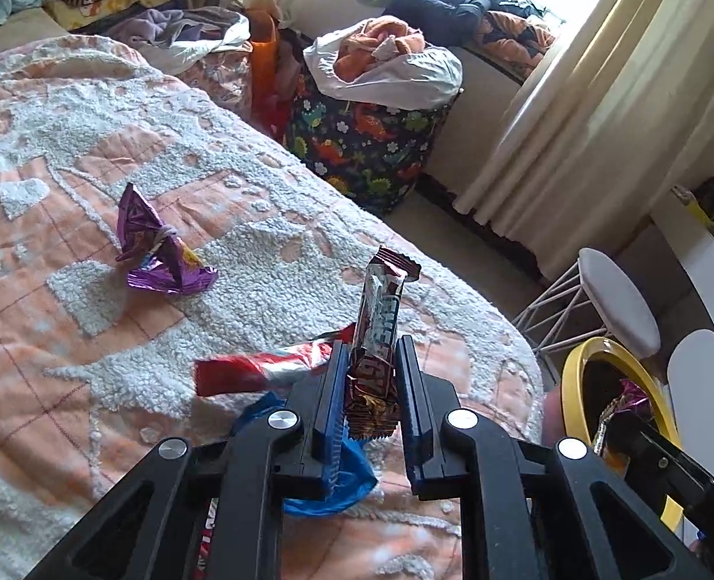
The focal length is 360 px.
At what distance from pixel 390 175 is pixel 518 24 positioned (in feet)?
2.663

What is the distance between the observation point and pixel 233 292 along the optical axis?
0.227 metres

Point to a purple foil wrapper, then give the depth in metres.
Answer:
(159, 253), 0.190 metres

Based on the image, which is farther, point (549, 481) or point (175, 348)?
point (175, 348)

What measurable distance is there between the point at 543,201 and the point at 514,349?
3.586 feet

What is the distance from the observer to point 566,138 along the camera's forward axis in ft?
3.248

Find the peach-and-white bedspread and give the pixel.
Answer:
(49, 305)

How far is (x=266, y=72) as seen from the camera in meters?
1.229

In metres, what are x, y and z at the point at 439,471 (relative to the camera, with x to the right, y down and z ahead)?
(0.017, 0.040, 0.069)

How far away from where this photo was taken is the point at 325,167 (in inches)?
44.55

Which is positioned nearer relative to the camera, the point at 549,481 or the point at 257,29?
the point at 549,481

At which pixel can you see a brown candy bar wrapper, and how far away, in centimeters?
(381, 317), 12.5 centimeters

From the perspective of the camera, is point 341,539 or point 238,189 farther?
point 238,189

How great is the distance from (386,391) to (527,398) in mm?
238

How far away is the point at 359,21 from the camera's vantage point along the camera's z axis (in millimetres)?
1182

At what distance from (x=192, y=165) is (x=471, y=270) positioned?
1.177 m

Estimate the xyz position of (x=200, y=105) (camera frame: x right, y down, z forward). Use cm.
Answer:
(-18.3, -20.9, 34.5)

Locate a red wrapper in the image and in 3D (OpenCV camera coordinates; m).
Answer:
(264, 366), at (-0.047, 0.039, 0.174)

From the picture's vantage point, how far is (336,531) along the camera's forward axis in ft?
0.519

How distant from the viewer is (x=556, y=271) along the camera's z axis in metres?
1.265

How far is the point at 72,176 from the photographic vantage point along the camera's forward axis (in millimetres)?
217

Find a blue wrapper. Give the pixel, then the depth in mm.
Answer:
[351,473], 159 mm
